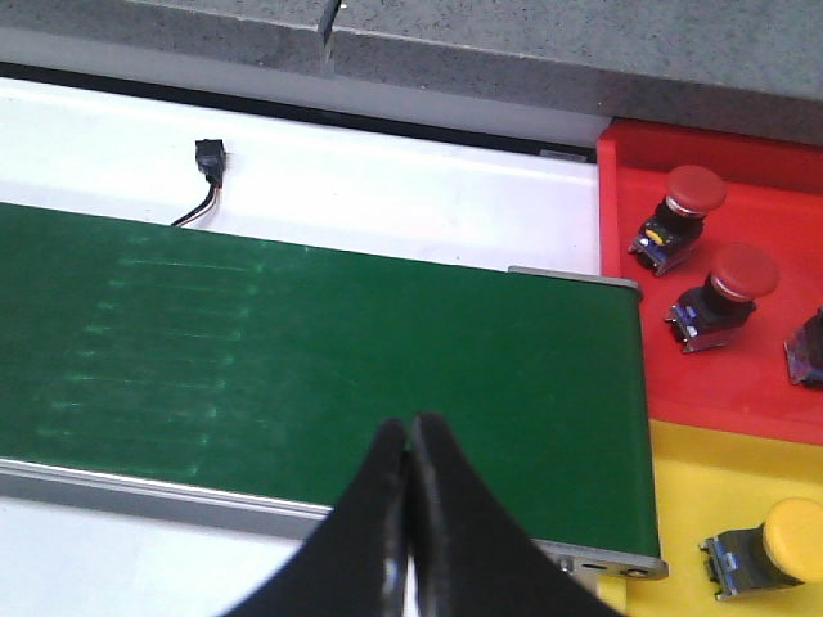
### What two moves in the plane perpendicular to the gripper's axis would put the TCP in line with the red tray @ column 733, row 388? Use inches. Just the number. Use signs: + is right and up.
(8.0, -5.1)

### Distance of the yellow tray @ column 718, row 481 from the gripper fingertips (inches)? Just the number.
12.7

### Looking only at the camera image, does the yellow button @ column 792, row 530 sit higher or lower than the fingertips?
lower

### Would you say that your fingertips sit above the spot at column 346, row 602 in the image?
yes

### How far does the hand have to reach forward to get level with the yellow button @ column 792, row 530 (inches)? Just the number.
5.3

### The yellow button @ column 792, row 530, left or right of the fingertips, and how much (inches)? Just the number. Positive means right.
6.7

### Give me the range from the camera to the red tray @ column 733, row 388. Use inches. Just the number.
16.1

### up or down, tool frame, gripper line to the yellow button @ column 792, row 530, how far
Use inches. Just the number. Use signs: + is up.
-5.1

